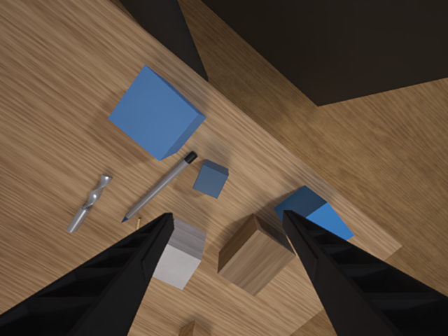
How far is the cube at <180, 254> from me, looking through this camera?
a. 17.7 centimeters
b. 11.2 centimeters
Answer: a.
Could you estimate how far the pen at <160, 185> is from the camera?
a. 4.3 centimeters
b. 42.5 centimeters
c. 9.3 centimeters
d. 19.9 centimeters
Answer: d.
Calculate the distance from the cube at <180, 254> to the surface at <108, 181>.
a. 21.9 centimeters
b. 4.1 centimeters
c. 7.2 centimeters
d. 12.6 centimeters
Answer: d.
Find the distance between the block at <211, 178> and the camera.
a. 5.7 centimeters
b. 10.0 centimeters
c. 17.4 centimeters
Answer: c.
